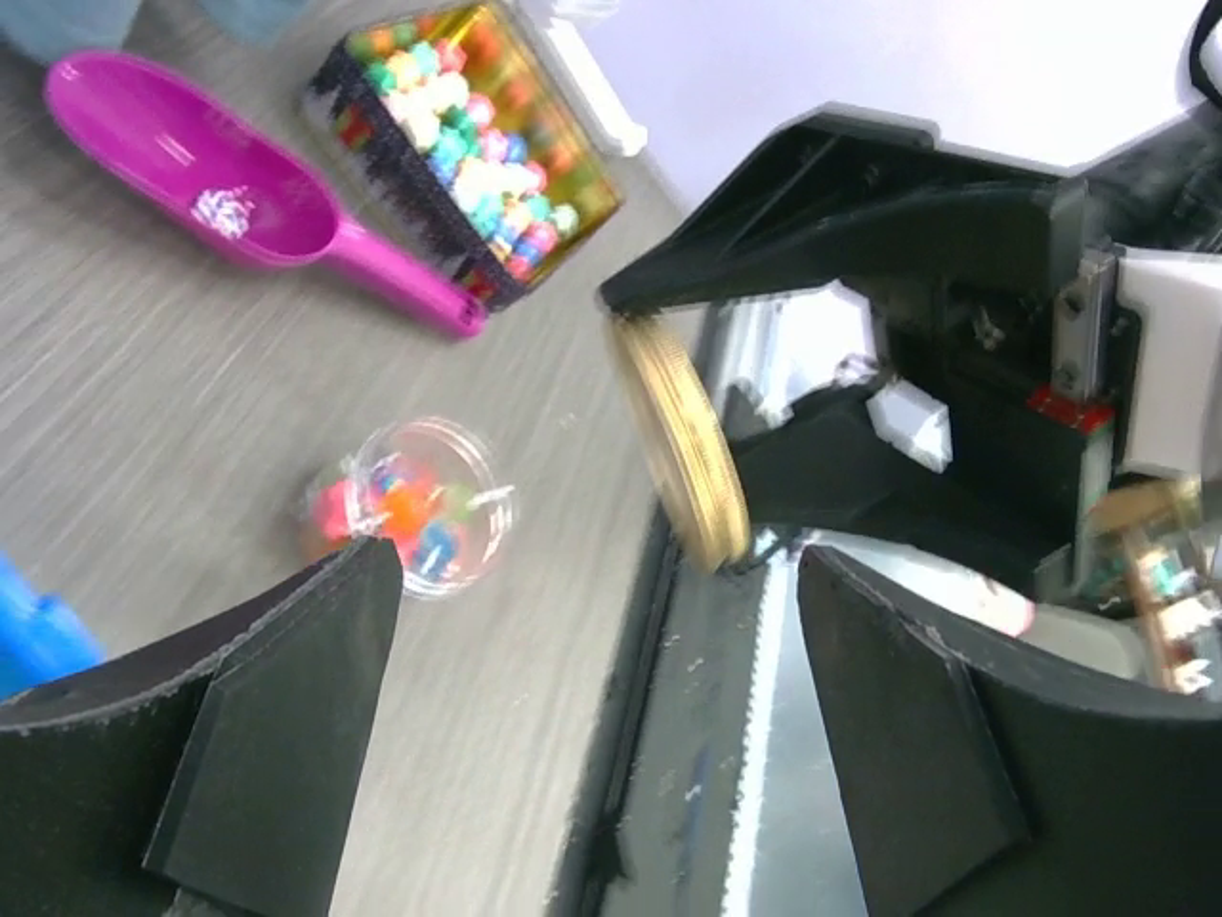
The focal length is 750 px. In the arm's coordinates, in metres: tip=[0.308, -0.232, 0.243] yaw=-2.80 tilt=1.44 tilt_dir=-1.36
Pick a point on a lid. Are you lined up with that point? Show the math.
Lid: at (680, 449)
Spot straight below the gripper: (183, 710)
Offset right in the picture ≈ 0.030 m
Offset up in the picture ≈ 0.037 m
Picture right, in the arm's axes = (cos(yaw), sin(yaw)) = (cos(-2.80), sin(-2.80)) = (-0.942, -0.335)
Picture up, in the arm's axes = (-sin(yaw), cos(yaw)) = (0.335, -0.942)
Move = offset right · picture right + offset up · picture up = 0.030 · (-0.942, -0.335) + 0.037 · (0.335, -0.942) = (-0.016, -0.045) m
Target = tip + move = (0.308, -0.232) + (-0.016, -0.045) = (0.292, -0.277) m
Distance to move = √((-0.016)² + (-0.045)²) = 0.048 m
Lined up (within 0.02 m)? 0.048 ≥ 0.02, so no
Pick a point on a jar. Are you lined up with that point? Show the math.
Jar: at (411, 511)
Spot straight below the gripper: (183, 710)
Offset right in the picture ≈ 0.063 m
Offset up in the picture ≈ 0.093 m
Picture right, in the arm's axes = (cos(yaw), sin(yaw)) = (cos(-2.80), sin(-2.80)) = (-0.942, -0.335)
Picture up, in the arm's axes = (-sin(yaw), cos(yaw)) = (0.335, -0.942)
Move = offset right · picture right + offset up · picture up = 0.063 · (-0.942, -0.335) + 0.093 · (0.335, -0.942) = (-0.028, -0.109) m
Target = tip + move = (0.308, -0.232) + (-0.028, -0.109) = (0.280, -0.341) m
Distance to move = √((-0.028)² + (-0.109)²) = 0.113 m
Lined up (within 0.02 m)? 0.113 ≥ 0.02, so no
